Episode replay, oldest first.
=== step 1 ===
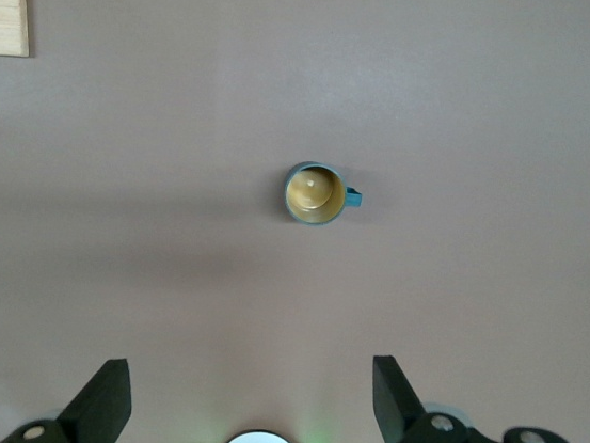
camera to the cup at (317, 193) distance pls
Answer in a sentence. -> I'd estimate 625 mm.
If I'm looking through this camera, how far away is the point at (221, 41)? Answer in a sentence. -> It's roughly 586 mm from the lens.
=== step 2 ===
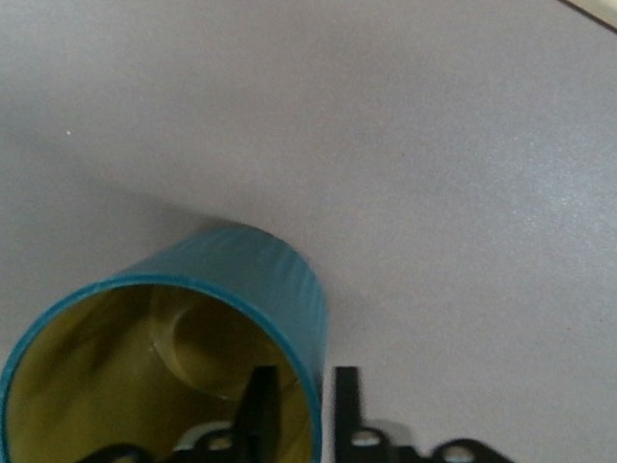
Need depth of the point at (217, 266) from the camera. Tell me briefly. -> 161 mm.
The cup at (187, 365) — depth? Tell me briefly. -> Maybe 224 mm.
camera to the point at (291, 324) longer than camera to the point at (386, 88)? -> no
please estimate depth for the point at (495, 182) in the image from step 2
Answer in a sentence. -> The camera is 214 mm from the point at (495, 182) in the image from step 2.
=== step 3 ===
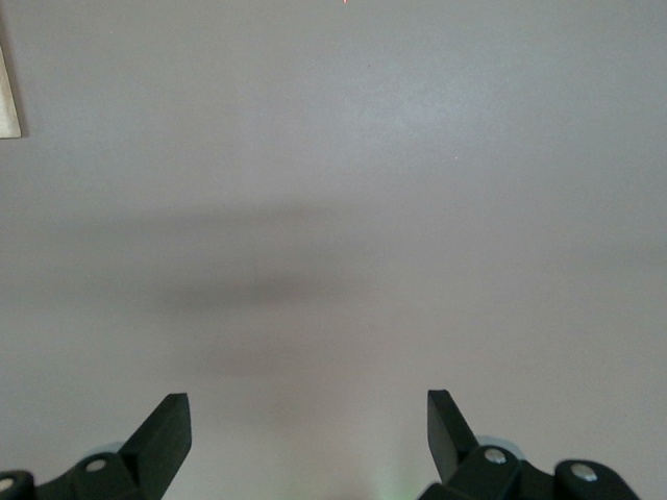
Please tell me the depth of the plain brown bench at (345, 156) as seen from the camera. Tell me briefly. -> Roughly 507 mm.
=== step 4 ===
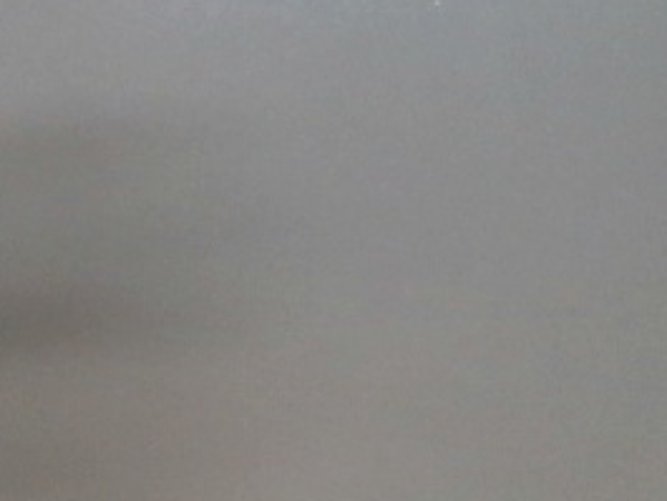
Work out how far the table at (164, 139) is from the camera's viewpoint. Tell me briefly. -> Roughly 557 mm.
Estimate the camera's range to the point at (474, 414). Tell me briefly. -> Estimated at 629 mm.
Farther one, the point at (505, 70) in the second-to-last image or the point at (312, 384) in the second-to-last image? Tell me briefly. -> Looks like the point at (312, 384) in the second-to-last image.
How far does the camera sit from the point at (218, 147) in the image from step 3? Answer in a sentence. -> I'd say 507 mm.
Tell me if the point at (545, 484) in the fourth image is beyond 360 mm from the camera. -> yes
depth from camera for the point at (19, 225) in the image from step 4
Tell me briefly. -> Somewhere near 555 mm.
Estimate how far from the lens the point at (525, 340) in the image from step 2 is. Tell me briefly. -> Roughly 223 mm from the viewpoint.
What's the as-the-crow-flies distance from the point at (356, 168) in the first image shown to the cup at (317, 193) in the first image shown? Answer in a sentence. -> I get 72 mm.
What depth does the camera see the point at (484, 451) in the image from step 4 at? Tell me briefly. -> 636 mm, roughly.
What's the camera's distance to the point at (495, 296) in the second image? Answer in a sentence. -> I'd say 221 mm.
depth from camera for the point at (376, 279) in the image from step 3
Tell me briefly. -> Roughly 544 mm from the viewpoint.
